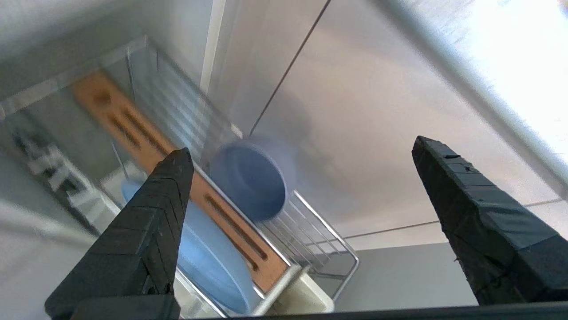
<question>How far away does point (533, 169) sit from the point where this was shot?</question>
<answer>0.25 metres</answer>
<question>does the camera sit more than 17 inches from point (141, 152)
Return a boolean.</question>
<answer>false</answer>
